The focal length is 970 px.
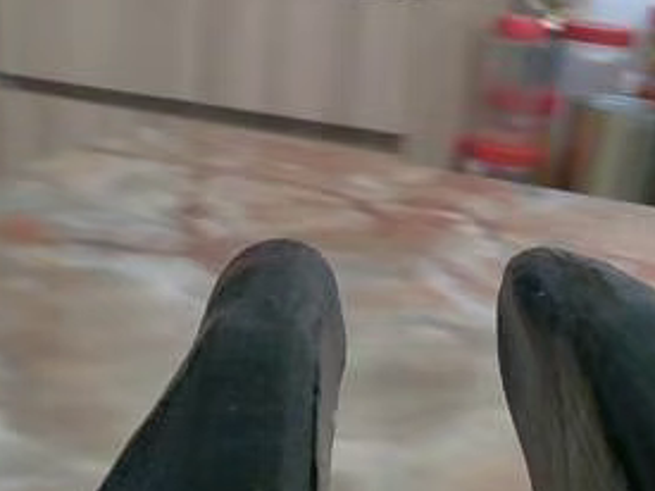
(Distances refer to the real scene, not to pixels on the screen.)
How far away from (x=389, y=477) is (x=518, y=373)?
321 mm

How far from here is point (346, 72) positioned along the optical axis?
1076 millimetres

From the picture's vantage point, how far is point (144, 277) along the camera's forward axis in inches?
23.23

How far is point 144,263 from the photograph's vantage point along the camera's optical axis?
61.3 centimetres

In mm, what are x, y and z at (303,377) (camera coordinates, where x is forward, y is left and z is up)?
(72, 2, -10)

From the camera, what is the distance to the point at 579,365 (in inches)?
3.06

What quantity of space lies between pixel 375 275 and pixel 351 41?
497 mm

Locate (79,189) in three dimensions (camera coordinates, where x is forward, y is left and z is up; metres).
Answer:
(0.769, 0.200, 0.046)

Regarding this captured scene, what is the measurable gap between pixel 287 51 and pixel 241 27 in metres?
0.06

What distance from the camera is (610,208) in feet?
2.83

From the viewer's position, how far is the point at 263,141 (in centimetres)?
95.0

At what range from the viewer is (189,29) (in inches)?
44.59

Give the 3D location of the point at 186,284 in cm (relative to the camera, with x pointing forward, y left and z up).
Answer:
(58.4, 8.6, -2.3)

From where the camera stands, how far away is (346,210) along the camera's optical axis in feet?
2.55

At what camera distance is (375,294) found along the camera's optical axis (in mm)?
597
